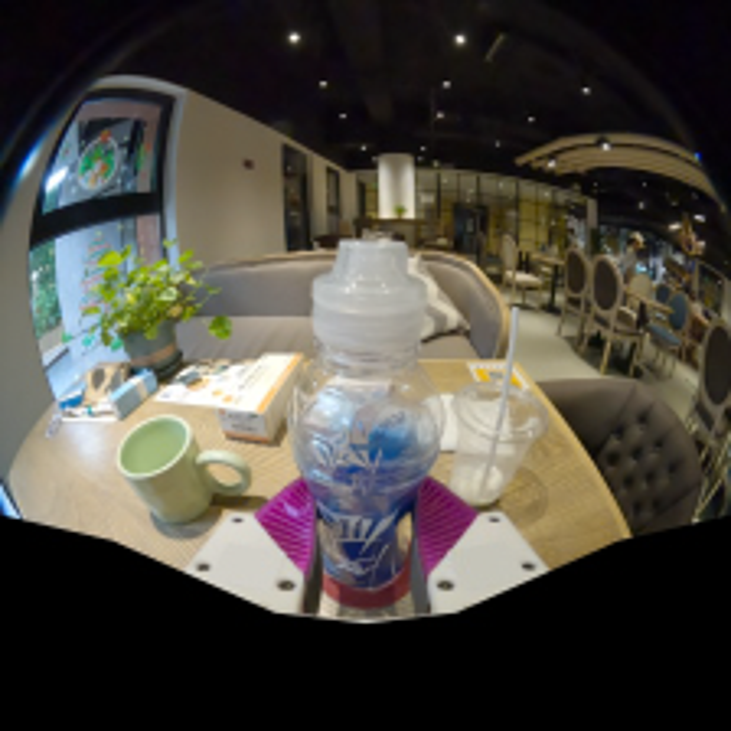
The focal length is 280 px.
Q: Does the point at (549, 357) lie beyond 92 cm of the camera?
A: Yes
Q: Could you figure out which of the point at (569, 301) and the green cup at (168, 468) is farther away?
A: point at (569, 301)
Q: the depth at the potted plant at (138, 305)? Measure in cm. Digits only.
A: 40
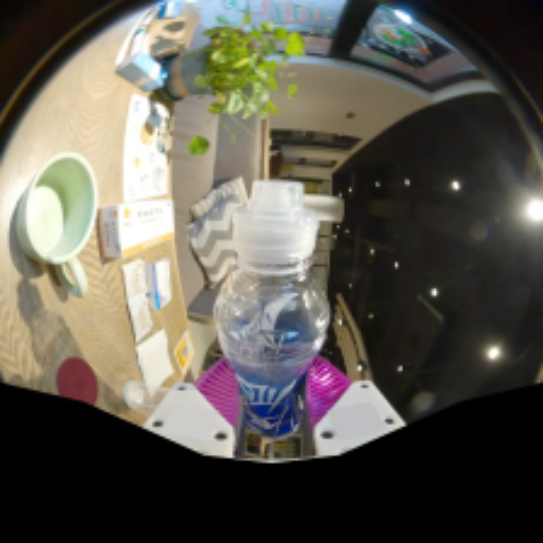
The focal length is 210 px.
Q: Does the point at (420, 406) lie beyond 97 cm of the camera?
A: Yes
Q: Could you figure out which of the point at (229, 236) and the point at (330, 156) is farther away?
A: point at (330, 156)
Q: the depth at the point at (313, 95)? Measure in cm. Digits only.
A: 164
